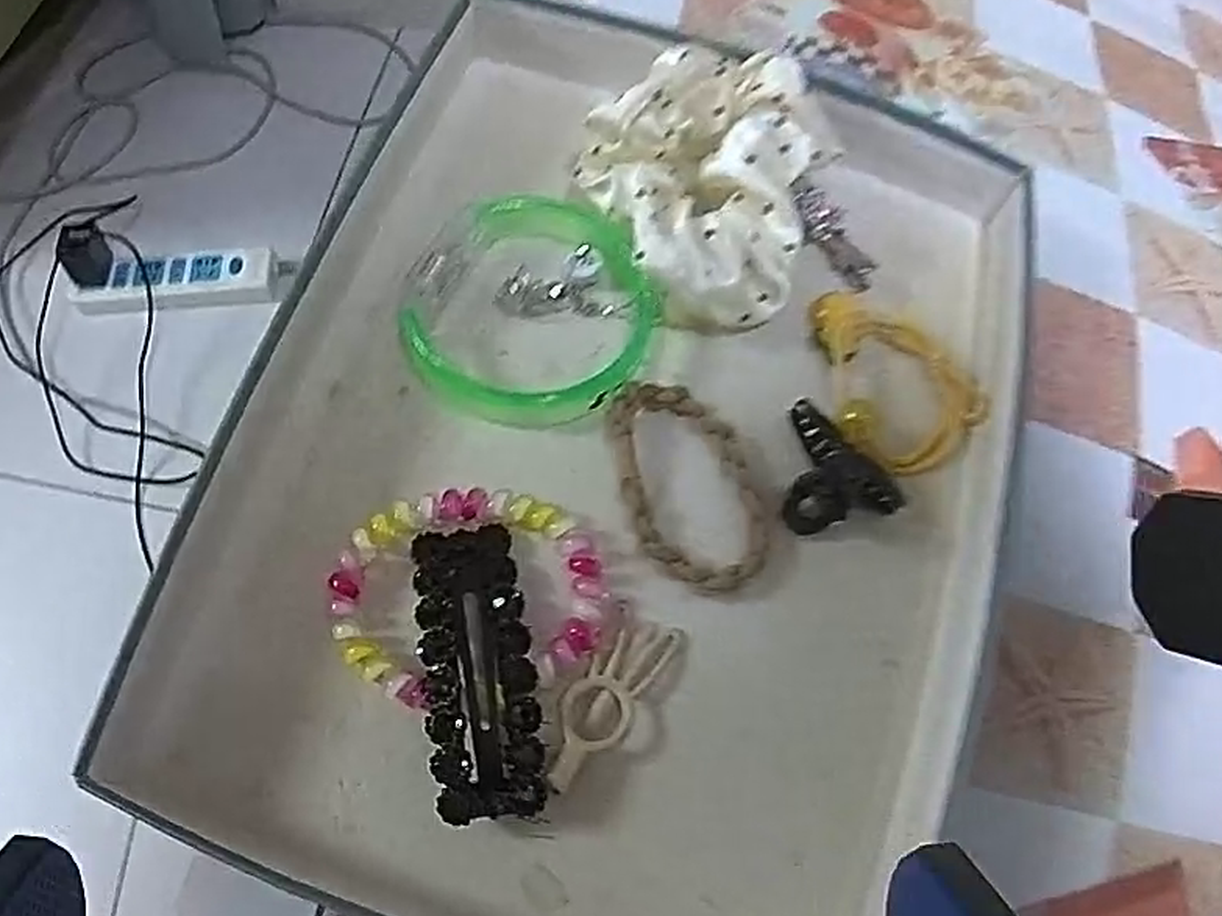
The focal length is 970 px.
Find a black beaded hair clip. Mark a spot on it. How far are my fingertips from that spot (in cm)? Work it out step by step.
Where the fingertips would meet: at (480, 821), depth ~ 13.1 cm
Black beaded hair clip: at (473, 646), depth ~ 24.8 cm
Forward = object depth - fingertip depth = 24.8 - 13.1 = 11.7 cm
Right of the fingertips ~ -0.2 cm
Down from the fingertips ~ -1.5 cm
Distance = sqrt(forward**2 + right**2 + down**2) = sqrt(11.7**2 + (-0.2)**2 + (-1.5)**2) = 11.8 cm
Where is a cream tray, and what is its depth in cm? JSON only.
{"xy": [717, 865], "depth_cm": 24.3}
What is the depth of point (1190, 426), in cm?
28.4
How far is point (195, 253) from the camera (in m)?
0.944
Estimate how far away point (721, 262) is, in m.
0.272
